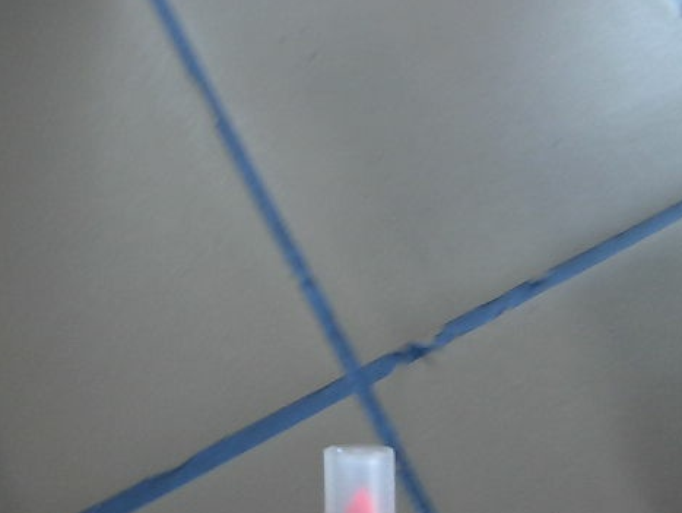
(1) How far from the camera would you say pixel (x=507, y=107) is, in inches? Use a full sentence.
Solution: The estimated depth of pixel (x=507, y=107) from the camera is 18.1in.
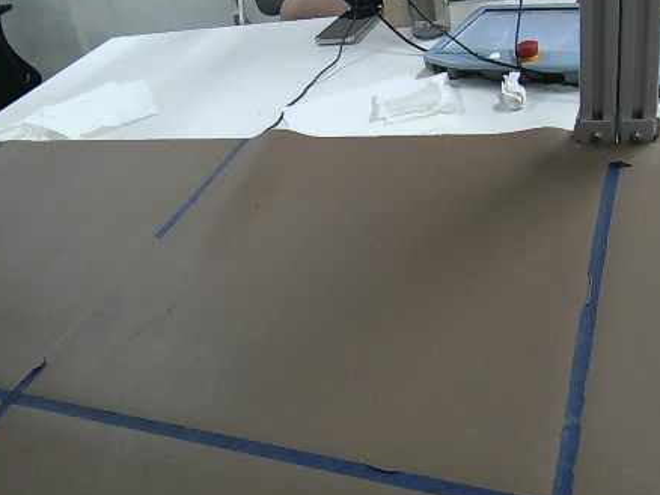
(2) How far from the camera would you say pixel (x=145, y=343) is, in inches? Use a full sentence.
Solution: The estimated depth of pixel (x=145, y=343) from the camera is 21.5in.
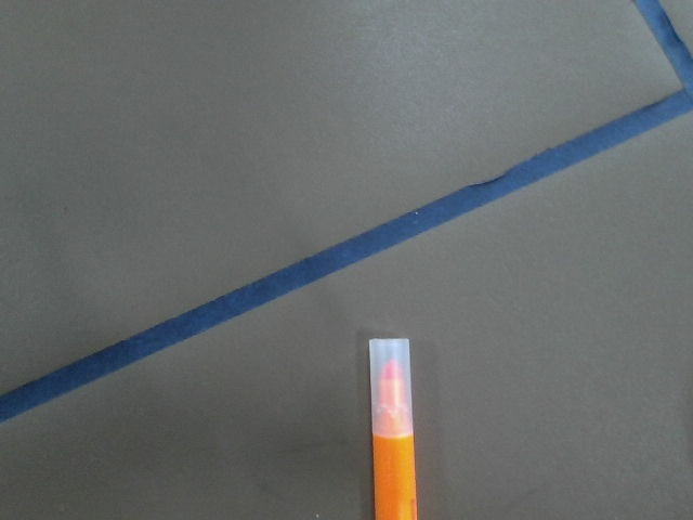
(3) How far from the camera would you say pixel (x=439, y=108) is, in inches? Use a full sentence.
Solution: The estimated depth of pixel (x=439, y=108) from the camera is 8.5in.
